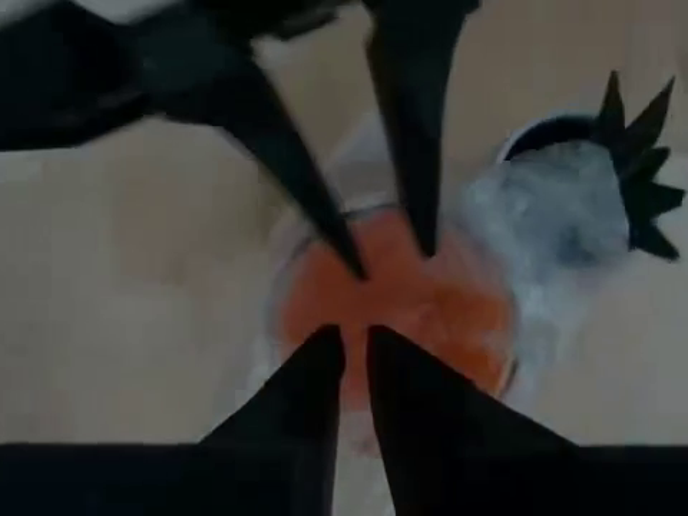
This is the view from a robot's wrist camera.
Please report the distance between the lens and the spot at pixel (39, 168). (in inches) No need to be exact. 10
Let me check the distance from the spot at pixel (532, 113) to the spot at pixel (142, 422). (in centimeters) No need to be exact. 29
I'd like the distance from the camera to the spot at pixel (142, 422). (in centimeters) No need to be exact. 25
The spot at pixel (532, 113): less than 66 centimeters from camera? yes
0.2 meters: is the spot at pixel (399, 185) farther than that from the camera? no
